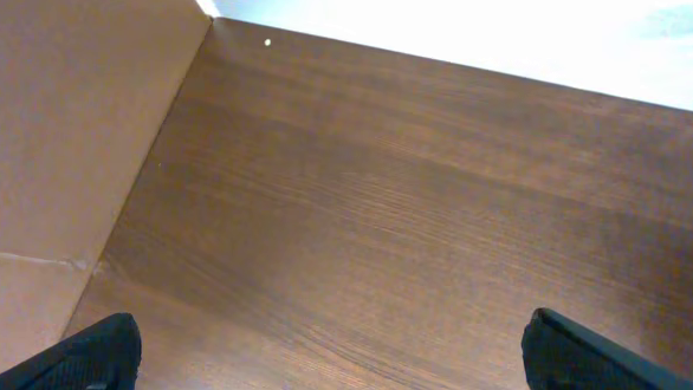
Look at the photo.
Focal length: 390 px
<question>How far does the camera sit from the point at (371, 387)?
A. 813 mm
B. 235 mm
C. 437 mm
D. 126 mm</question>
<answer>C</answer>
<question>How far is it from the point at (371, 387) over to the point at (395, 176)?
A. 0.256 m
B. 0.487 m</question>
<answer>A</answer>
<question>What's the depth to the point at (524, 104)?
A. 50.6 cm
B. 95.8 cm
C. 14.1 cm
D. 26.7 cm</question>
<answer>A</answer>
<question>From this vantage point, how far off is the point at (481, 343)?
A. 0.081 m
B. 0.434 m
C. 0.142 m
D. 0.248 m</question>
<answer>B</answer>
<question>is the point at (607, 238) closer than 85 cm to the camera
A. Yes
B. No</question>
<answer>A</answer>
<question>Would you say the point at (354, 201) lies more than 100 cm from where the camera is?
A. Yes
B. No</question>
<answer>B</answer>
